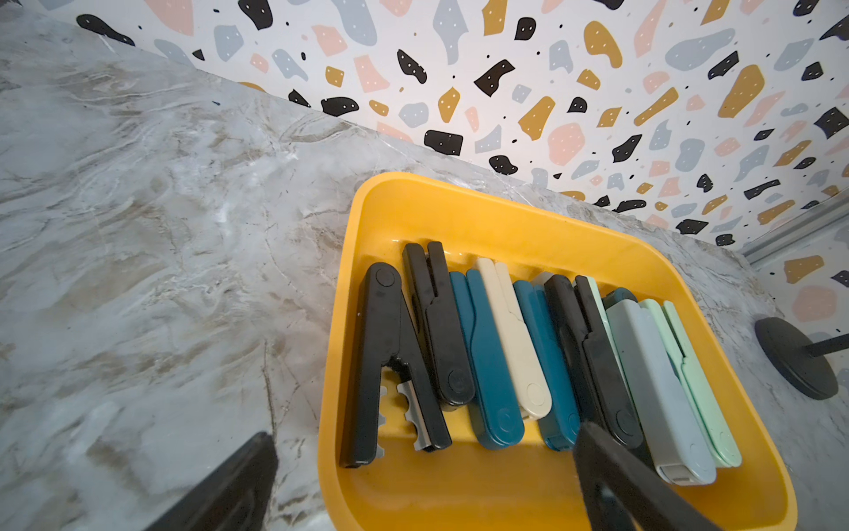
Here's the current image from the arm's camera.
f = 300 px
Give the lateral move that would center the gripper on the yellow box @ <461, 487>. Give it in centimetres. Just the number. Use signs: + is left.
-3
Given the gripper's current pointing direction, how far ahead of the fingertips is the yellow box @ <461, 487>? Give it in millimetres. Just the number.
61
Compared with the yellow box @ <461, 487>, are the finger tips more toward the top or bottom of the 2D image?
top
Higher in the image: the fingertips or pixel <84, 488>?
the fingertips
